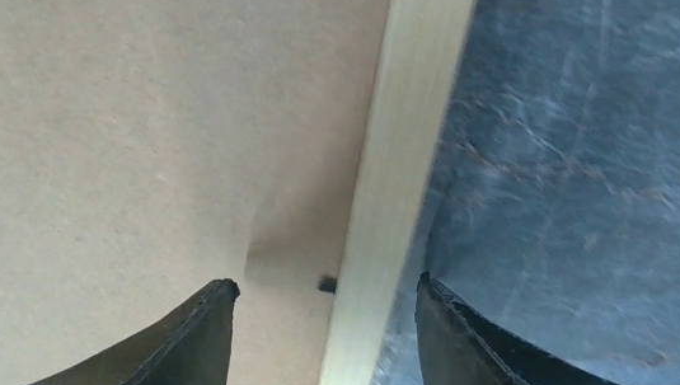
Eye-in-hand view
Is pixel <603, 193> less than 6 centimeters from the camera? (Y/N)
N
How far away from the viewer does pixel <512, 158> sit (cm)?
Estimated at 13.5 centimeters.
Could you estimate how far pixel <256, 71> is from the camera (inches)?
5.2 inches.
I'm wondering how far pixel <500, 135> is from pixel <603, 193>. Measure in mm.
Best guess: 29 millimeters.
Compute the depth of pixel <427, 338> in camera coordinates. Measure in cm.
About 12.9 centimeters.
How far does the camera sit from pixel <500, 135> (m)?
Looks like 0.133 meters.
